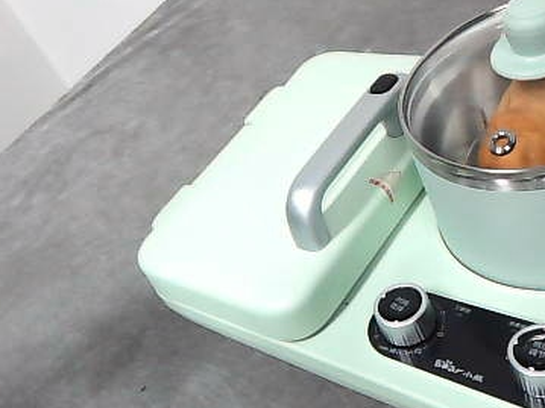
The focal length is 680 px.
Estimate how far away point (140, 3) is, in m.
1.227
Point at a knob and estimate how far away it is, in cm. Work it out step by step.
Pixel: (404, 314)
Endpoints: (390, 286), (418, 342)
Apparent size = sqrt((418 - 390)^2 + (342 - 286)^2) = 63 px
Physical size ≈ 3.7 cm
Distance = focal length * physical size / apparent size = 680 * 3.7 / 63 = 39.9 cm
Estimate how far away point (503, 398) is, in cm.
35.7
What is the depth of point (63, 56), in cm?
153.2
